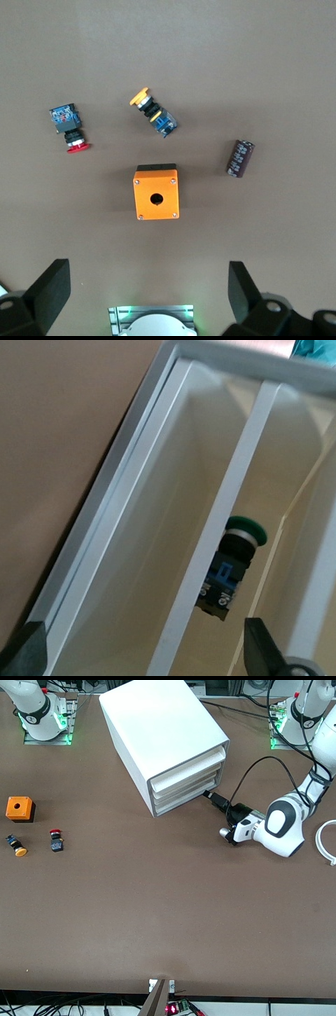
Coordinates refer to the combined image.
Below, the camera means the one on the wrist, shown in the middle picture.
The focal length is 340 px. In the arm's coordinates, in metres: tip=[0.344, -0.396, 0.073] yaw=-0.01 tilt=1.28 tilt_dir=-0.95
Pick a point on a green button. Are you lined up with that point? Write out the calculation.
Green button: pixel (231, 565)
Going straight down, the gripper lands at: (12, 559)
Error right in the image ≈ 0.085 m
Error up in the image ≈ -0.080 m
Image right, in the arm's axes = (cos(yaw), sin(yaw)) = (cos(-0.01), sin(-0.01)) = (1.000, -0.010)
Image up, in the arm's axes = (-sin(yaw), cos(yaw)) = (0.010, 1.000)
Move = error right × image right + error up × image up = 0.085 × (1.000, -0.010) + (-0.080) × (0.010, 1.000) = (0.084, -0.081) m
Goal = tip + move = (0.344, -0.396) + (0.084, -0.081) = (0.428, -0.477) m
Distance to move = √(0.084² + (-0.081)²) = 0.117 m
Lined up (within 0.02 m)? 0.117 ≥ 0.02, so no
